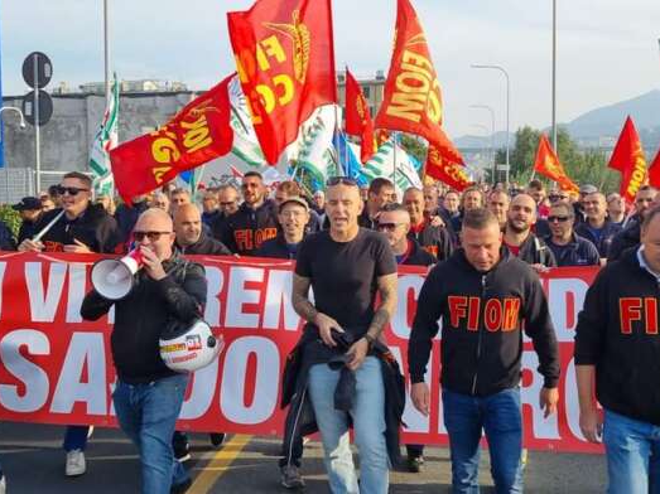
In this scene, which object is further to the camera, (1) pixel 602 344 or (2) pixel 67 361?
(2) pixel 67 361

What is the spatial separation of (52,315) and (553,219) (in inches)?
148

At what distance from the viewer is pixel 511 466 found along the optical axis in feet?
13.7

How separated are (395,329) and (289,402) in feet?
5.09

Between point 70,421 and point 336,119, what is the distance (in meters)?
3.87

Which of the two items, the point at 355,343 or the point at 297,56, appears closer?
the point at 355,343

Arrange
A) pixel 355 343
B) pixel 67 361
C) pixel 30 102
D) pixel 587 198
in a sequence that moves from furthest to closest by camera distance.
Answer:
pixel 30 102
pixel 587 198
pixel 67 361
pixel 355 343

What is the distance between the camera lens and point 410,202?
7.83 metres

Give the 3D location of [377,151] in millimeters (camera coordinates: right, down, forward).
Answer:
(884, -1755, 16826)

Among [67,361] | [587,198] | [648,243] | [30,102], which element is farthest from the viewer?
[30,102]

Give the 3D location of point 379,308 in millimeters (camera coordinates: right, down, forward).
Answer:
(246, 306, 4566)

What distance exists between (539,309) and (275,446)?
9.13ft

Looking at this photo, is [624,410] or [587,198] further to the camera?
[587,198]

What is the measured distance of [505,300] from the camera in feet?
13.7

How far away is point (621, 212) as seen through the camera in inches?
406

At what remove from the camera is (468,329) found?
422 centimetres

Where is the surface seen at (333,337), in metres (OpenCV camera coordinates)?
(0.02, 0.44, 4.46)

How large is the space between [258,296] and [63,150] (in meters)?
50.3

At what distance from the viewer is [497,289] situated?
4182 millimetres

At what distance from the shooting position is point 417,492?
5417 mm

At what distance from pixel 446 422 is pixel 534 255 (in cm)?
234

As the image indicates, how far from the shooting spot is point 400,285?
20.7 feet

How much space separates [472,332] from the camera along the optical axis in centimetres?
421
